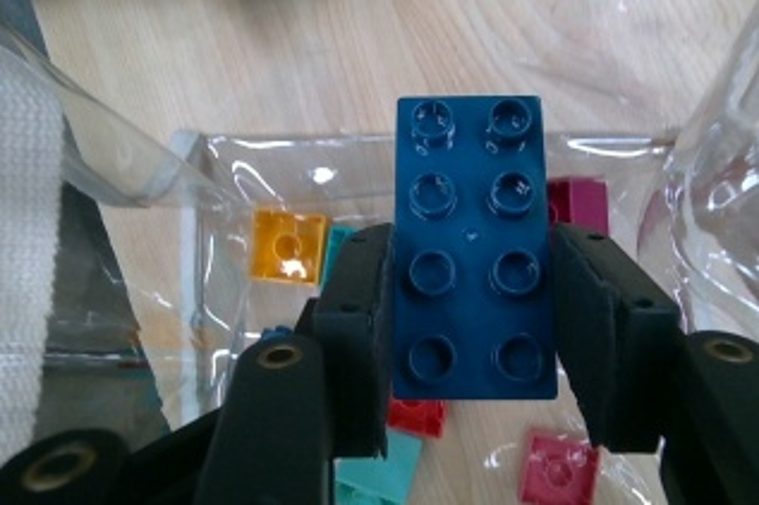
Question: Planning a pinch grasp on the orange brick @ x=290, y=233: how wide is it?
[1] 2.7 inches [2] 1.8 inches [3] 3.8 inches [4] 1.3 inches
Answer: 4

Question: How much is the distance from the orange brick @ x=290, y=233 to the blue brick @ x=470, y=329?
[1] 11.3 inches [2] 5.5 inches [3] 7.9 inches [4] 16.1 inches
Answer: 2

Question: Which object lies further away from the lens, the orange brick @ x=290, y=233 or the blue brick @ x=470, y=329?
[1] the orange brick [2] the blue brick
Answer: 1

